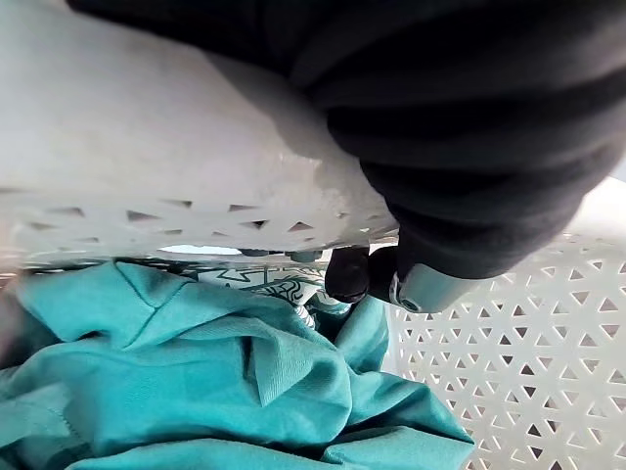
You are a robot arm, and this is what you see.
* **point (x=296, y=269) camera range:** 16 cm
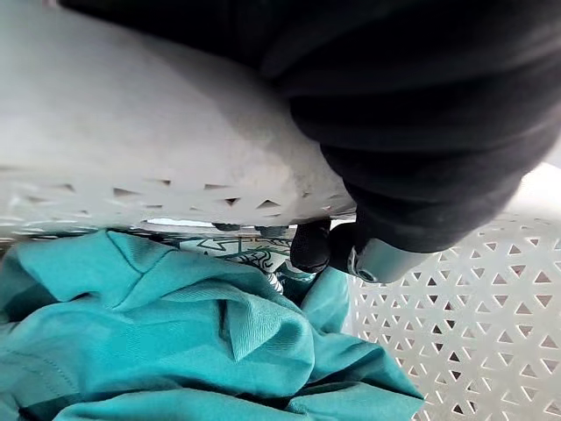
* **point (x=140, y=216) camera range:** 10 cm
